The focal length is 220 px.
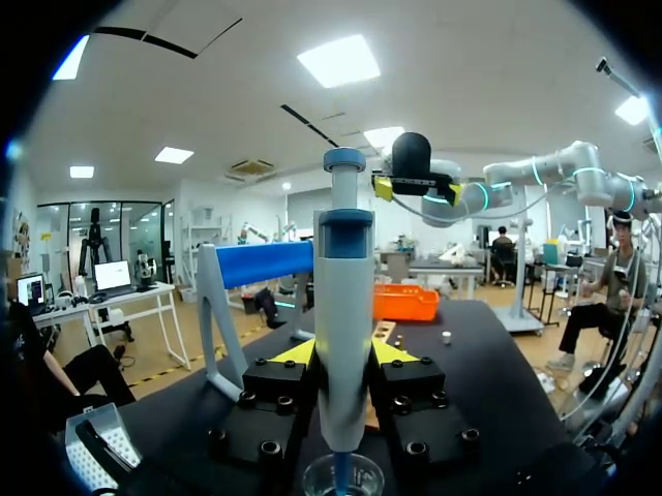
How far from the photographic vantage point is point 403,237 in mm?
4389

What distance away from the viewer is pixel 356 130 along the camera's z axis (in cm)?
286.3

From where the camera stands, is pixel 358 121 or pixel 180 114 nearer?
pixel 180 114

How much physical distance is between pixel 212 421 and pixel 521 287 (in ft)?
9.212

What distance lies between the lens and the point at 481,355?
15.68 inches

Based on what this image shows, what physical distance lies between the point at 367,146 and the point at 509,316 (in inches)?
133.20

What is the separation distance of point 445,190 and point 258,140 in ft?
11.053

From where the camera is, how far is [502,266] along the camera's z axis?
373.8cm

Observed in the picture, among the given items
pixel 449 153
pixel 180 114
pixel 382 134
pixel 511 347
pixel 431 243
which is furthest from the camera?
pixel 431 243

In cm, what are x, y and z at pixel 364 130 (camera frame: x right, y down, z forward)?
(33.9, -189.6, 285.2)

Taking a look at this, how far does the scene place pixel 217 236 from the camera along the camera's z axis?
14.815 feet

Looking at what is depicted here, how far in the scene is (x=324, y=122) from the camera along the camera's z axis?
2561 mm

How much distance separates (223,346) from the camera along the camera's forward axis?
1.923 meters

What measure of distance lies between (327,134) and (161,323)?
3.257 metres

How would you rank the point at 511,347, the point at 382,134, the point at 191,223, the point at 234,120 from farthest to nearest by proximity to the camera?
the point at 191,223, the point at 382,134, the point at 234,120, the point at 511,347

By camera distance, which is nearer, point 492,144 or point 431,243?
point 492,144

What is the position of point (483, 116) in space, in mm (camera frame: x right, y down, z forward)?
(1883, -1895, 2001)

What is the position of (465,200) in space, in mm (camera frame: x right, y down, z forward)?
(313, -145, 478)

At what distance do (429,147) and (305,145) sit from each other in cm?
349.7

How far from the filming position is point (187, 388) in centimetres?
29.8

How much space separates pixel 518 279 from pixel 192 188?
5.961 m

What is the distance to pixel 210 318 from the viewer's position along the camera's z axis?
31.6cm

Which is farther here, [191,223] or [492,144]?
[191,223]
